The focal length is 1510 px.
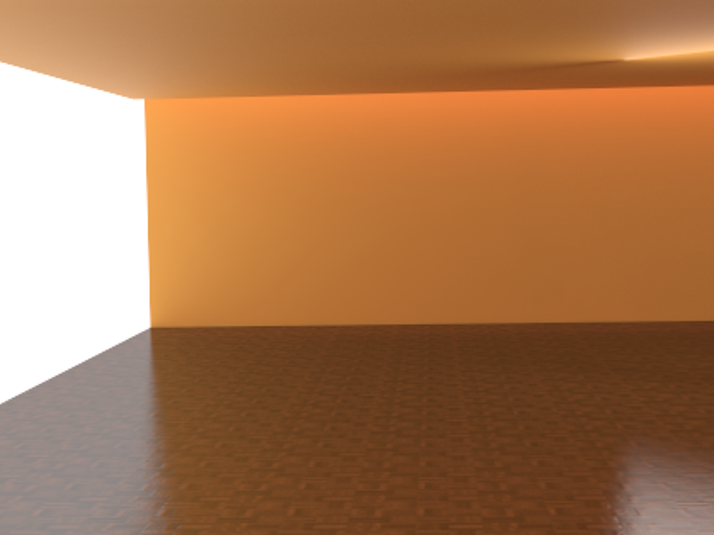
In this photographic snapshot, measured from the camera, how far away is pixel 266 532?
15.1 ft

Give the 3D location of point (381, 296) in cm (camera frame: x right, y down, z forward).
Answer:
(18, 22, 1139)

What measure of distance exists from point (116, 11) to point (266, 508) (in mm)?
1921

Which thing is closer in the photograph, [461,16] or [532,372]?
[461,16]

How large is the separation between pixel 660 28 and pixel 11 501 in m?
3.44

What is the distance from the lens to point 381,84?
9.86 meters

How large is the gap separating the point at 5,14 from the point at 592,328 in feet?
20.4

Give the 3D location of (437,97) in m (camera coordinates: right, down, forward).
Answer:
(0.60, -1.27, 11.30)

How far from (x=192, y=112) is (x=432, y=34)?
4.97 metres

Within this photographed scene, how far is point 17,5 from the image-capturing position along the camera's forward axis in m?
5.30

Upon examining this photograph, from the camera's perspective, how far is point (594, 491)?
5152 mm

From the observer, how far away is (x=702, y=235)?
11257 millimetres

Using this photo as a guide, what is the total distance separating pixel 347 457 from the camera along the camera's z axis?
5855 millimetres

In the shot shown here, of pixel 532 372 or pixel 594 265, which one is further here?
pixel 594 265

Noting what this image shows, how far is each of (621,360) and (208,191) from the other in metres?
3.86

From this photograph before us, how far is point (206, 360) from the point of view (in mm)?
9209

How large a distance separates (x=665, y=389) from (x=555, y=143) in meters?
3.96

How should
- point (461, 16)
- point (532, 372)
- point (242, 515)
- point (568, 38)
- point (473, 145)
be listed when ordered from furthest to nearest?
point (473, 145) → point (532, 372) → point (568, 38) → point (461, 16) → point (242, 515)

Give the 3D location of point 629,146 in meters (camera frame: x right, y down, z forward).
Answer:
(2.02, -0.89, 11.25)

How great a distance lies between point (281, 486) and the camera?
17.4 feet

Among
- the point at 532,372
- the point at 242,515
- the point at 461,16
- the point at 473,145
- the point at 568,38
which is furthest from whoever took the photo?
the point at 473,145

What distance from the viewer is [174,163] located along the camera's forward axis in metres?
11.4
